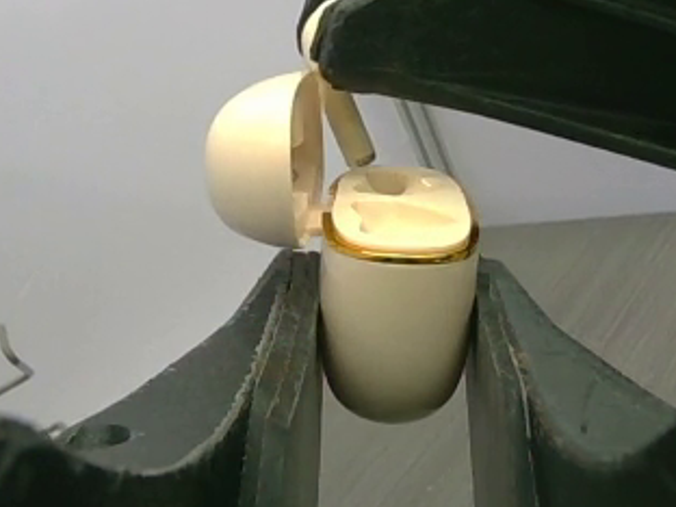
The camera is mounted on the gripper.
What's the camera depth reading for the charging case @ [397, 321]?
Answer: ~11.5 cm.
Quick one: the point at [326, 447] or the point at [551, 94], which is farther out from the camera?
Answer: The point at [326, 447].
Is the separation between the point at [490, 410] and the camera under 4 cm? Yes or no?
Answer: No.
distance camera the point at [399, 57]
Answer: ~14.0 cm.
